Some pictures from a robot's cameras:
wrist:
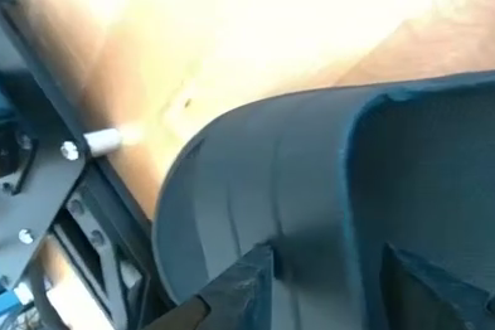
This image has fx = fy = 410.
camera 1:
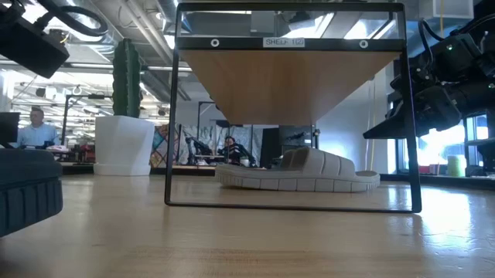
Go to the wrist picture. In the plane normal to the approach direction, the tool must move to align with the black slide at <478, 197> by 4.9 centimeters right and 1.1 centimeters up.
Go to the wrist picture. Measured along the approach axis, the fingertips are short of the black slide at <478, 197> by 1.6 centimeters.
